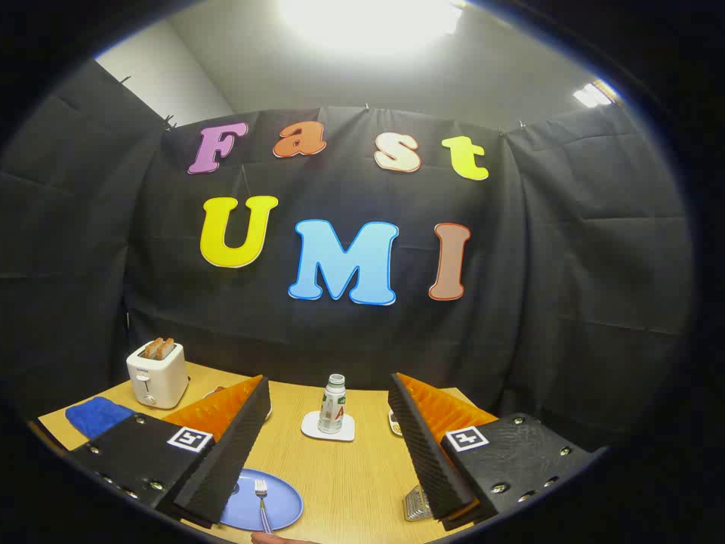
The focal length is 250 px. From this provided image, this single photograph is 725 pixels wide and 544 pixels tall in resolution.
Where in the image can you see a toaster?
[157,375]

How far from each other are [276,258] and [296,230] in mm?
119

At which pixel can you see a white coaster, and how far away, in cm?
(313, 428), 50.1 cm

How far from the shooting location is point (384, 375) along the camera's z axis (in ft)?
2.535

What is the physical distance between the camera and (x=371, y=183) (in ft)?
2.596

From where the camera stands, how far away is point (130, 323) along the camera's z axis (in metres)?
0.704

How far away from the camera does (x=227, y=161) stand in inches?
30.05

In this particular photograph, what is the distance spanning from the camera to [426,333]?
0.784 meters

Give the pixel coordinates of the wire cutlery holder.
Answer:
[417,505]

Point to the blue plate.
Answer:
[280,508]

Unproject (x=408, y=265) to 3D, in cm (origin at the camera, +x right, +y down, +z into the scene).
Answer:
(14.7, -2.4, 78.6)

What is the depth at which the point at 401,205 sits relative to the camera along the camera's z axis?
793mm

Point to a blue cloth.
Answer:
(97, 416)

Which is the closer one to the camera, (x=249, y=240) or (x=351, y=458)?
(x=351, y=458)

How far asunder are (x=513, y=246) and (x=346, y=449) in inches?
35.73

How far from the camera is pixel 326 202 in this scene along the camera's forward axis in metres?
0.779

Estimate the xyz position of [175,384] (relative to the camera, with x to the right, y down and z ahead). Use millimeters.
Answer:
(-491, 346, 453)

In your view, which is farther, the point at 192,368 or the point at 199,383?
the point at 192,368

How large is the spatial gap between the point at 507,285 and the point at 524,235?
239mm

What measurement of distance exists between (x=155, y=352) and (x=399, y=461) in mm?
683

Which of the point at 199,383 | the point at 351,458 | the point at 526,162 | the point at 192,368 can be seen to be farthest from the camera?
the point at 526,162

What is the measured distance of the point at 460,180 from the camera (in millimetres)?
814
